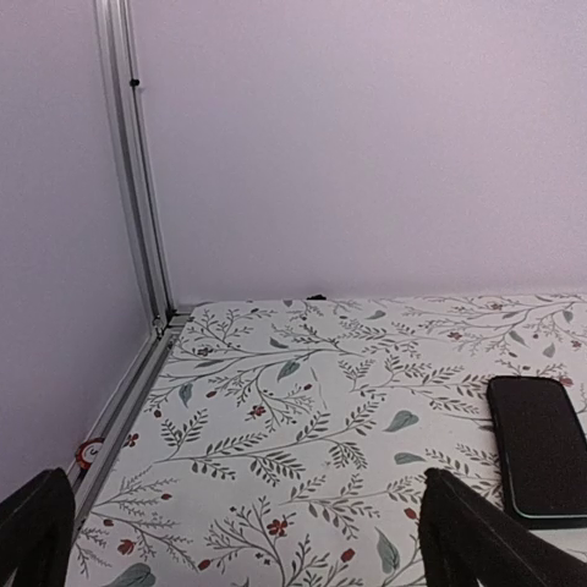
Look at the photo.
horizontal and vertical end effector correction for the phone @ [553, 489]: 0.200 m to the right; 0.116 m down.
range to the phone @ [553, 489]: 0.197 m.
